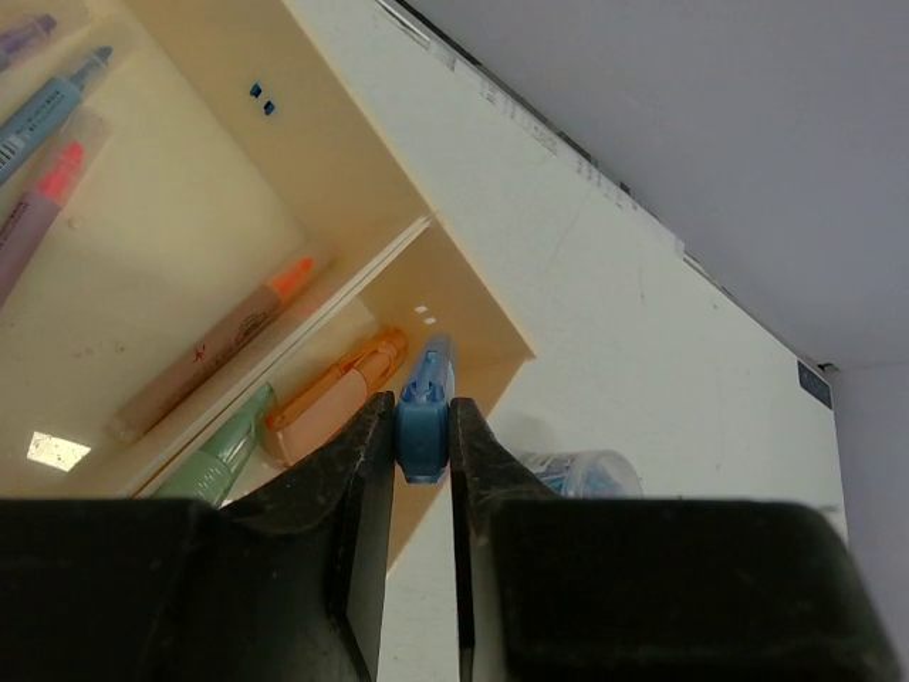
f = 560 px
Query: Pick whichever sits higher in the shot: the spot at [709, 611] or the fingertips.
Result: the fingertips
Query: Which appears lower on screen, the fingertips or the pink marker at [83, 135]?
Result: the fingertips
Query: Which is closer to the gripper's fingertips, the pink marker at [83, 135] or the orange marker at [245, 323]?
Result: the orange marker
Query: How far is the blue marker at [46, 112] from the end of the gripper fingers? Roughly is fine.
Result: about 17cm
